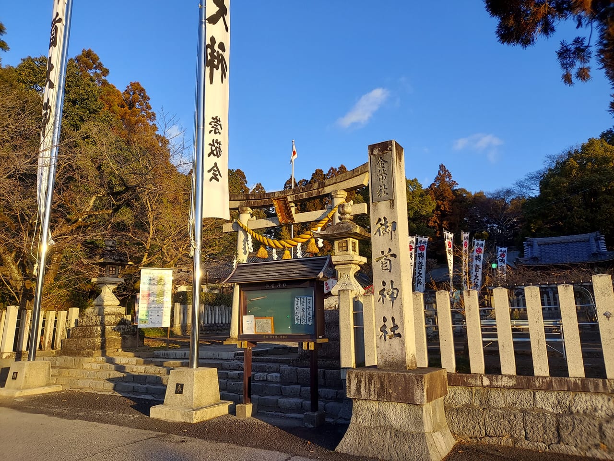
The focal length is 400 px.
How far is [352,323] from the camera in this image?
5922 mm

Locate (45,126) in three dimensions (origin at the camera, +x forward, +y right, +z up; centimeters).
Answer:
(947, -624, 248)

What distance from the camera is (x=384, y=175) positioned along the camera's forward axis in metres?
5.08

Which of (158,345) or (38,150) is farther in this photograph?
(158,345)

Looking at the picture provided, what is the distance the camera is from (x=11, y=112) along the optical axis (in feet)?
35.4

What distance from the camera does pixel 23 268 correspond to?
42.8ft

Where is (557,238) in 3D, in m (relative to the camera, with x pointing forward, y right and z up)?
(26.02, 16.46, -0.52)

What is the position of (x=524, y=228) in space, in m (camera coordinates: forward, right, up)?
(32.94, 18.04, 0.18)

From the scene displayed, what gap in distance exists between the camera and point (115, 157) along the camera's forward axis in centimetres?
1456

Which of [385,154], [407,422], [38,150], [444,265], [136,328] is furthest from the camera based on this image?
[444,265]

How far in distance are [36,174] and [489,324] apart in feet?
50.2

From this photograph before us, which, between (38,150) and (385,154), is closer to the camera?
(385,154)

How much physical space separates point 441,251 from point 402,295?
106 ft

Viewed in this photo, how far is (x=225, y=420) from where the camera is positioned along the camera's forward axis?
19.9 feet

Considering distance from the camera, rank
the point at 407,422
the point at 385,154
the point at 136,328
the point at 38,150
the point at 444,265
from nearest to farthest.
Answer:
the point at 407,422
the point at 385,154
the point at 38,150
the point at 136,328
the point at 444,265

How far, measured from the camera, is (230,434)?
5.42m

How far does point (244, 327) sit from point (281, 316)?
0.69 metres

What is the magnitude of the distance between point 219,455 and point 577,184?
104 feet

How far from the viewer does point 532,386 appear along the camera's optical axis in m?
4.52

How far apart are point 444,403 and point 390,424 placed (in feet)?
3.27

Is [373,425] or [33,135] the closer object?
[373,425]

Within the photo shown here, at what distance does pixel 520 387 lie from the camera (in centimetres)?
458

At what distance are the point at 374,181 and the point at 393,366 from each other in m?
2.28
